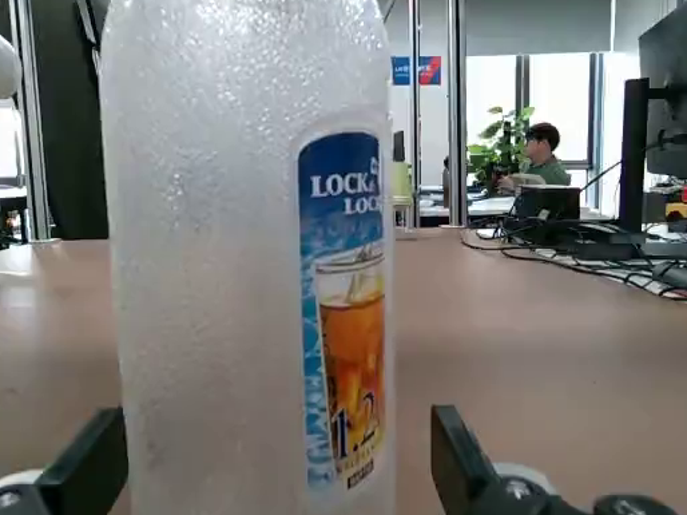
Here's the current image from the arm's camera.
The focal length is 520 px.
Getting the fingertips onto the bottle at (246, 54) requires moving 0.7 centimetres left, 10.0 centimetres up and 1.9 centimetres back.
